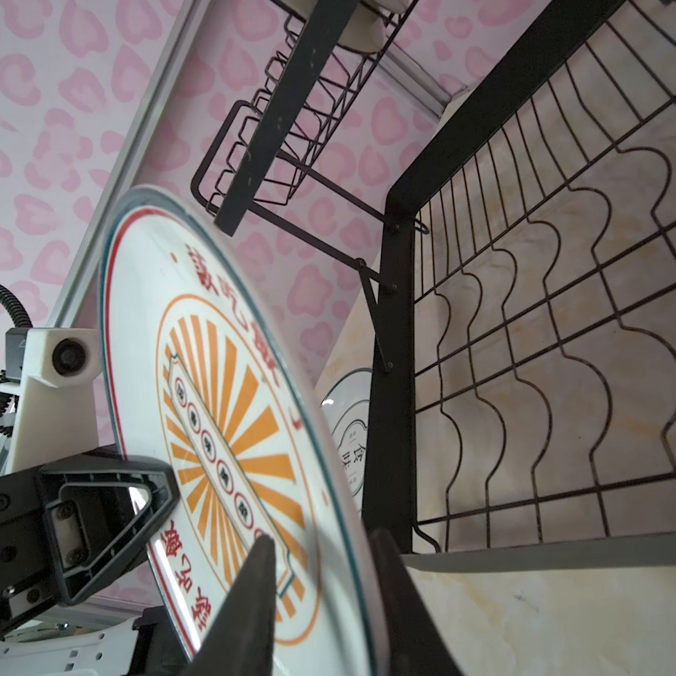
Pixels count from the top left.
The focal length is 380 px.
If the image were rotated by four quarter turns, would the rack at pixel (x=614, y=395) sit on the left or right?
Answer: Right.
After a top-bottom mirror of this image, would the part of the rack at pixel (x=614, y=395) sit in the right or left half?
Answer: Right.
